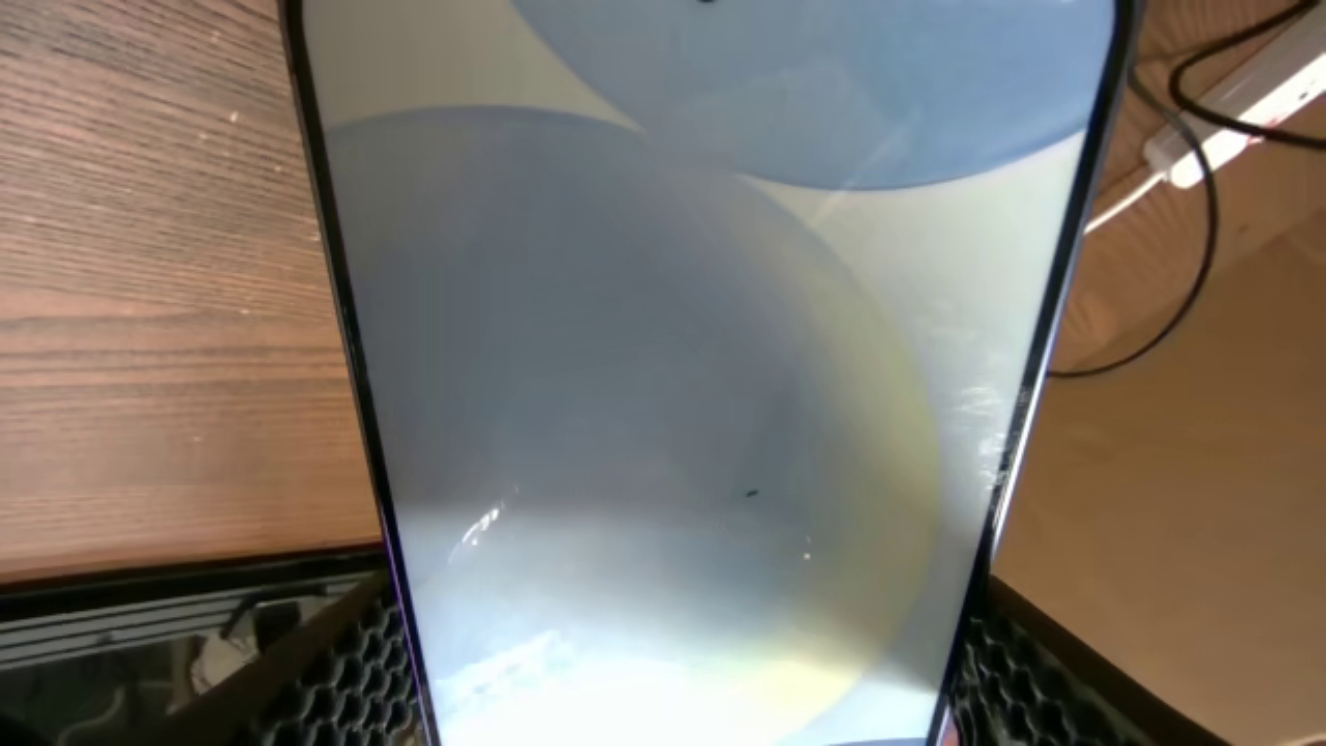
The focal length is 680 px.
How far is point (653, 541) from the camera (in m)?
0.082
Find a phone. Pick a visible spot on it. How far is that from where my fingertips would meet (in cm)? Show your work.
Where the fingertips would meet: at (657, 612), depth ≈ 9.5 cm
Phone: at (701, 214), depth ≈ 6.6 cm
Ahead = object depth - fingertip depth = 6.6 - 9.5 = -2.9 cm
Right of the fingertips ≈ 0.5 cm
Down from the fingertips ≈ -4.9 cm
Distance = sqrt(ahead^2 + right^2 + down^2) = sqrt((-2.9)^2 + 0.5^2 + (-4.9)^2) = 5.7 cm
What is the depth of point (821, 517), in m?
0.081
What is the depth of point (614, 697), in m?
0.094
